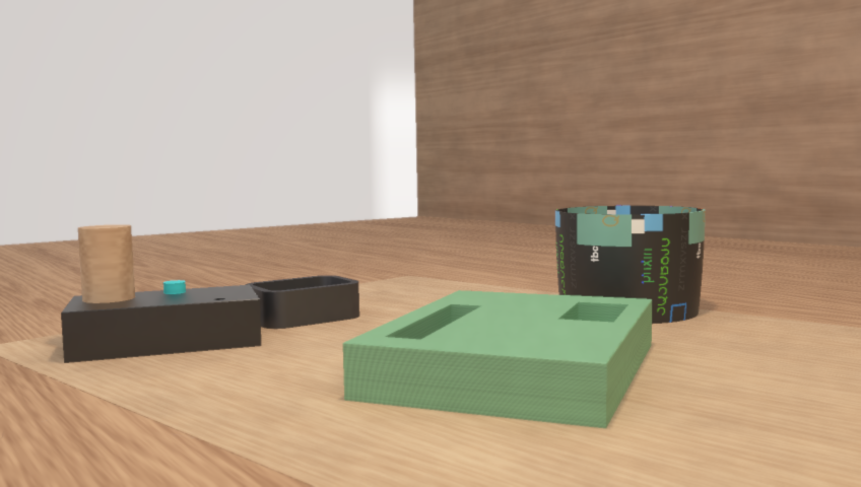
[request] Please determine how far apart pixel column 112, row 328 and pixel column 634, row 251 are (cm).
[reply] 36
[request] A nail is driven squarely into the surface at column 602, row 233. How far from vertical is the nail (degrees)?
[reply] 89
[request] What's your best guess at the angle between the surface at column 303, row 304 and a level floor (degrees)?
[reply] 90
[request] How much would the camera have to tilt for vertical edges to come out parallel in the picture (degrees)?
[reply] 6
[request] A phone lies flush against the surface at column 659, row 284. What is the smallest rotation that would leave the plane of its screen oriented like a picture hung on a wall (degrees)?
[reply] 3
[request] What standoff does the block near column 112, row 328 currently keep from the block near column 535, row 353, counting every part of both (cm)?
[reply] 11
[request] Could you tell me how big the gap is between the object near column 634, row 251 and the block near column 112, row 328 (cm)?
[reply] 23
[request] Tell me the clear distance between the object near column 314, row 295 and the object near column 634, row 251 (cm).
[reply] 16
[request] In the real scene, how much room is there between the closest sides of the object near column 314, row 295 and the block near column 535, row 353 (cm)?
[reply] 10
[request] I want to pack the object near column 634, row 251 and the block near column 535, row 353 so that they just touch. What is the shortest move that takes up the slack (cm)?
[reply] 6
